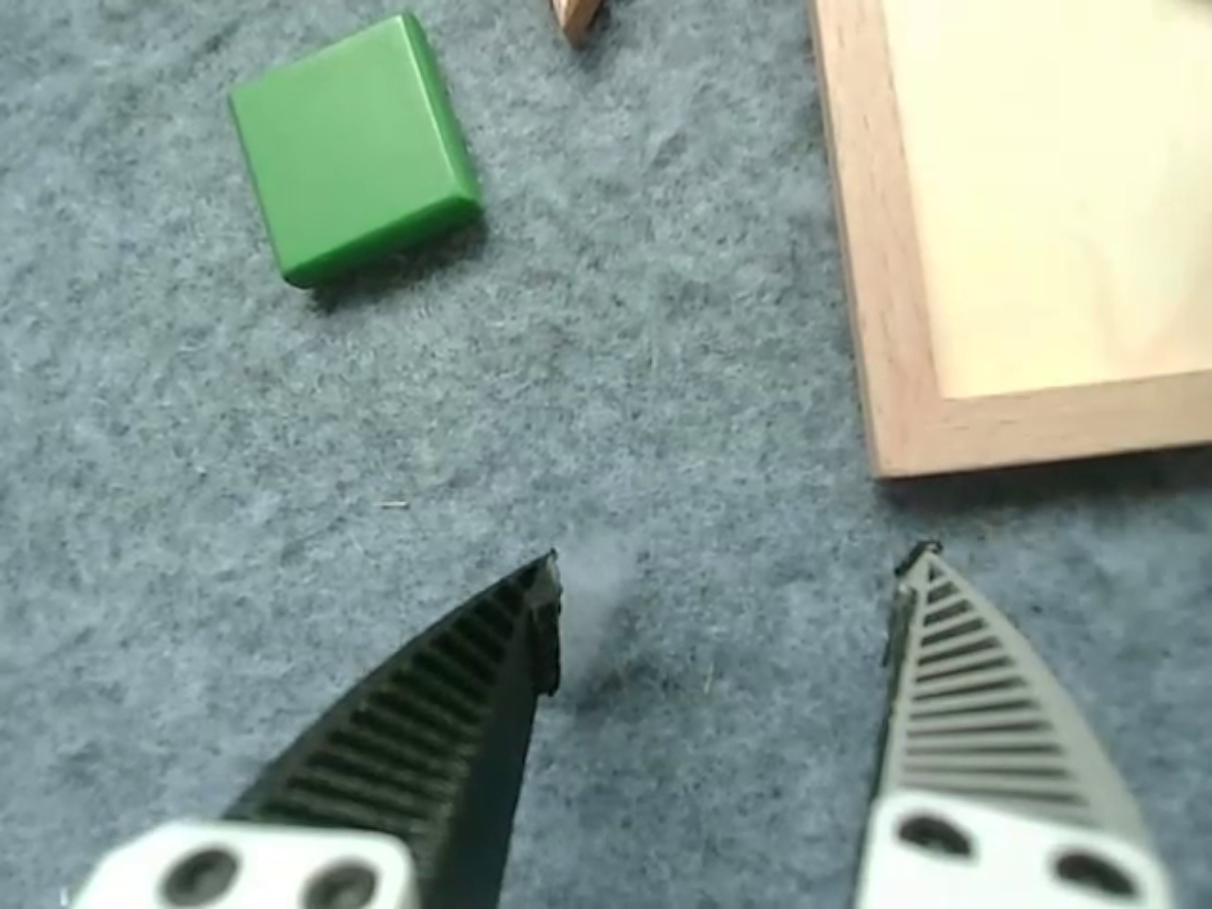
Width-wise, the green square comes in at 3.5 cm.
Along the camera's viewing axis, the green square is 14.0 cm out.
